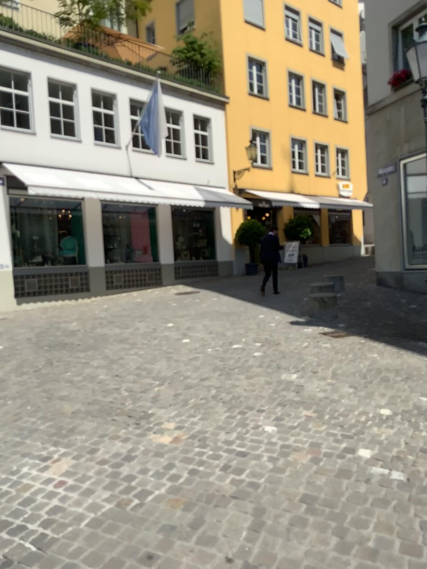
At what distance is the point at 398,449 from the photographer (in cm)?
310

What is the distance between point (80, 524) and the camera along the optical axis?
8.11ft

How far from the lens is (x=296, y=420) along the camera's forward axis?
363 cm

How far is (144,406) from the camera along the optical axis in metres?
4.13

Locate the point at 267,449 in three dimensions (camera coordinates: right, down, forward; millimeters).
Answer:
(359, 1136, 3188)

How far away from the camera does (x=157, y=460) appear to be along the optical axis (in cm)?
313

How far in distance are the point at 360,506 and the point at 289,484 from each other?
1.37ft

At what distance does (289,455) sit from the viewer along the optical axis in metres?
3.08

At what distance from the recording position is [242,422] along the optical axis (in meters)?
3.65

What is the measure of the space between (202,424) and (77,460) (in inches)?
38.5

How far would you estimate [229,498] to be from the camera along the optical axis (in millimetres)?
2631

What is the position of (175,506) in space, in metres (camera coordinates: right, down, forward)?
(-0.21, 1.24, 2.57)

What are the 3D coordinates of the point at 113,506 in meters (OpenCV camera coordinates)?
(-0.56, 1.25, 2.61)

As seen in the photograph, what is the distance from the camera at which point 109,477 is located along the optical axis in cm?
292
